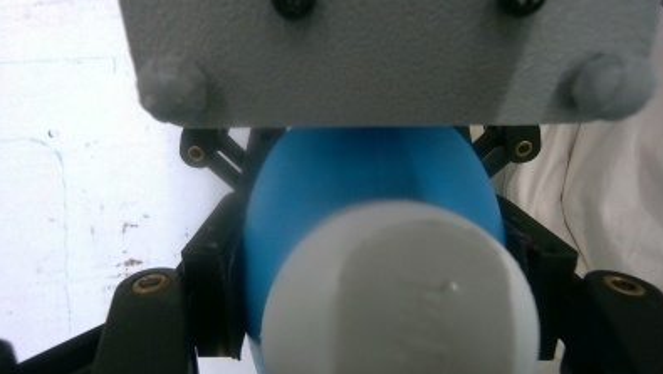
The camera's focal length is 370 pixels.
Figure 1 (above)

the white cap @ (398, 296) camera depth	6 centimeters
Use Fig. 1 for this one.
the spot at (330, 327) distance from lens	6 centimeters
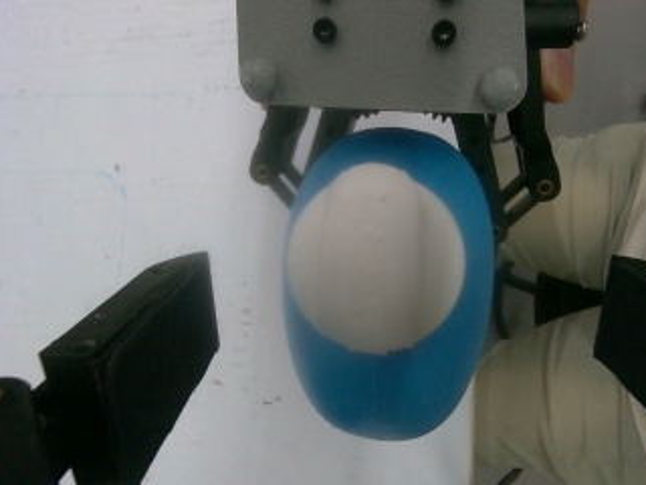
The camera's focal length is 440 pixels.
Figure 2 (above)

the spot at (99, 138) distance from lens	42 centimeters
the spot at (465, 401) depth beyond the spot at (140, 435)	26 centimeters
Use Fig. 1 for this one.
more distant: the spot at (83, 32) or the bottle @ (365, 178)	The spot at (83, 32)
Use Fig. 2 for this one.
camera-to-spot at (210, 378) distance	38 centimeters
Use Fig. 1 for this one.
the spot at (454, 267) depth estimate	6 centimeters
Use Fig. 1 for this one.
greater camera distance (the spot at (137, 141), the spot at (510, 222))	The spot at (137, 141)
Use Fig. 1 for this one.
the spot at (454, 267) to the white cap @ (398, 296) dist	1 centimeter
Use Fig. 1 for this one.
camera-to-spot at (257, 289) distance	8 centimeters
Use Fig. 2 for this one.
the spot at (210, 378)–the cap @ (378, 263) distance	33 centimeters
